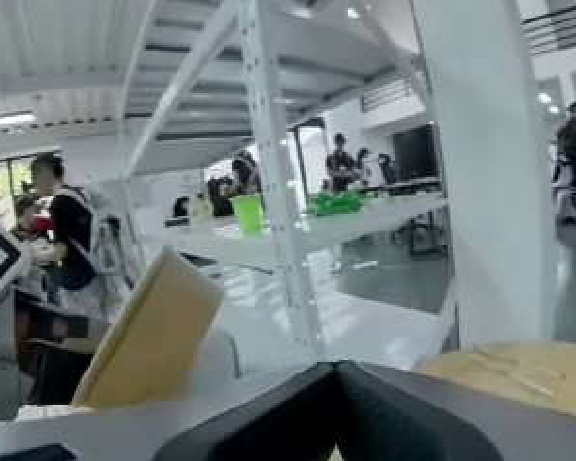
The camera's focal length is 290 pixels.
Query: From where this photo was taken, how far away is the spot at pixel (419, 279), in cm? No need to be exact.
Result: approximately 217 cm
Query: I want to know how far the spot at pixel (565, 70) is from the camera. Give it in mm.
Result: approximately 2923 mm
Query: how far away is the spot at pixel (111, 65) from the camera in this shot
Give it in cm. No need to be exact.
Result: approximately 274 cm
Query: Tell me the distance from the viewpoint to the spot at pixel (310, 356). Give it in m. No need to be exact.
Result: approximately 0.45 m
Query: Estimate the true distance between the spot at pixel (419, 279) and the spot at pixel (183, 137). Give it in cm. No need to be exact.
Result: approximately 193 cm
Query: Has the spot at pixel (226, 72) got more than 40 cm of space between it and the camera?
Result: yes
